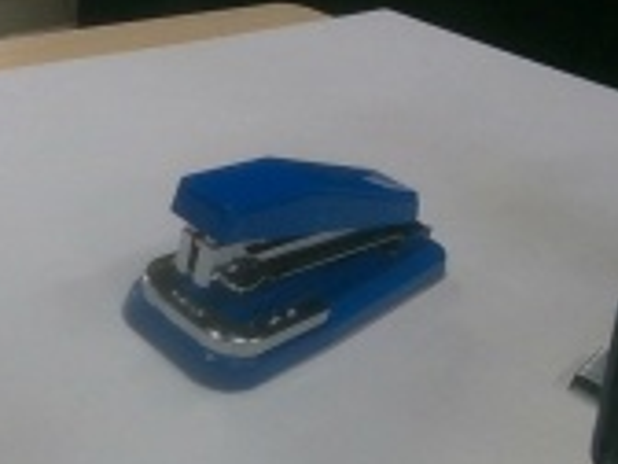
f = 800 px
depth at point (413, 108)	508 mm.
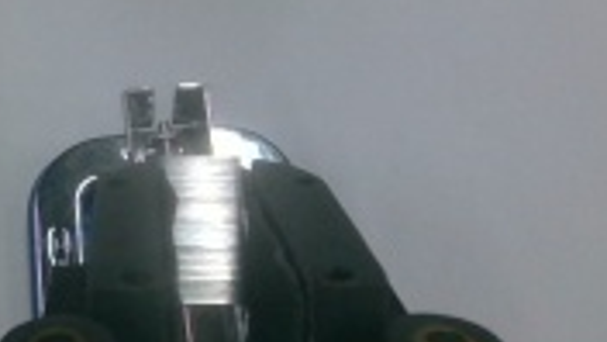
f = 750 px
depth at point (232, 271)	94 mm.
